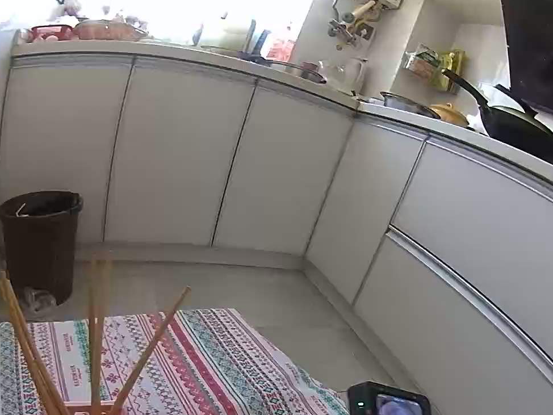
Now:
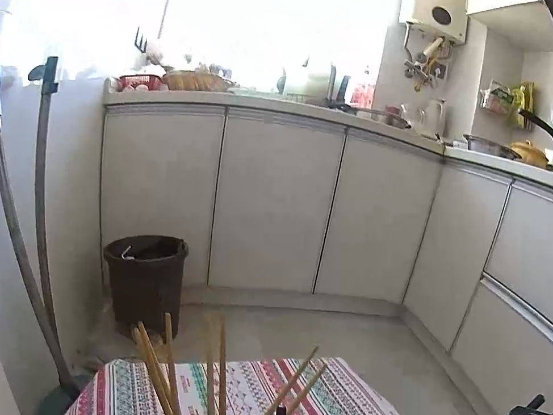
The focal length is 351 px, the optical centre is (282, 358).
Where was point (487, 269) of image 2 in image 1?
[394, 222]
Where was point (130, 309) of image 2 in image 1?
[23, 270]
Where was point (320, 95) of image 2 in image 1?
[236, 48]
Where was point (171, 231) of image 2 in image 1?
[68, 185]
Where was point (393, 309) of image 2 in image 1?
[295, 262]
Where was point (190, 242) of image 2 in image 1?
[85, 195]
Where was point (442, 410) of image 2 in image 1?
[346, 363]
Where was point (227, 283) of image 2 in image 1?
[124, 237]
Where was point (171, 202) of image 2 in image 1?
[69, 156]
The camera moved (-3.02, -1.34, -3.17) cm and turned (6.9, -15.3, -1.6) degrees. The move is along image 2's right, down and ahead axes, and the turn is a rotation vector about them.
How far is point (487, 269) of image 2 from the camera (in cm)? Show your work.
In image 1: (394, 222)
Lens distortion: too large to triangulate
Depth by eye ≈ 92.2 cm
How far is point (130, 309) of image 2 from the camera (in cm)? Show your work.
In image 1: (23, 270)
Lens distortion: too large to triangulate
Depth by eye ≈ 94.0 cm
